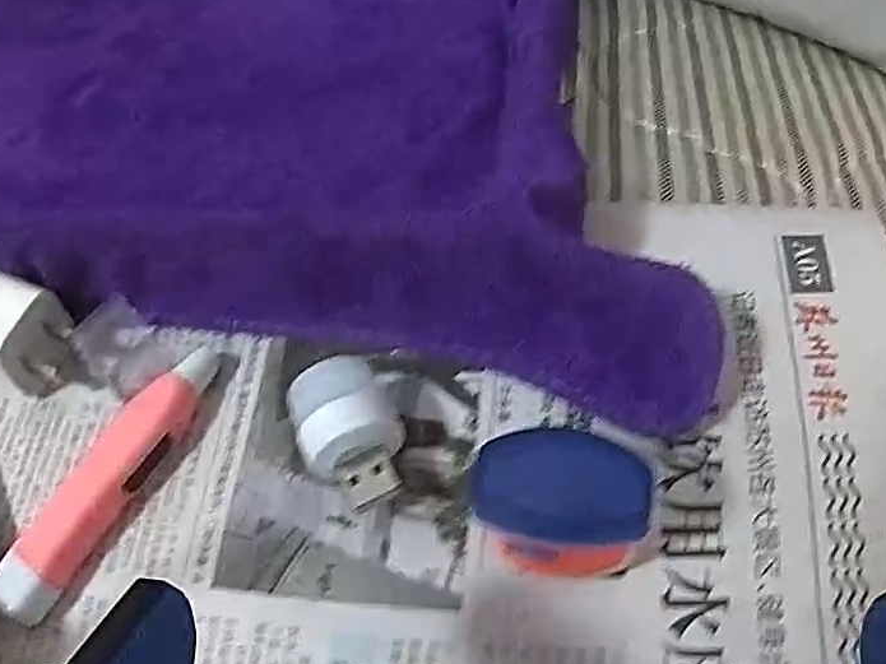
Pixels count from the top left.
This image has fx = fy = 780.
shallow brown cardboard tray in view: false
white USB light (x, y): x=344, y=418
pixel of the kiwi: no kiwi in this image
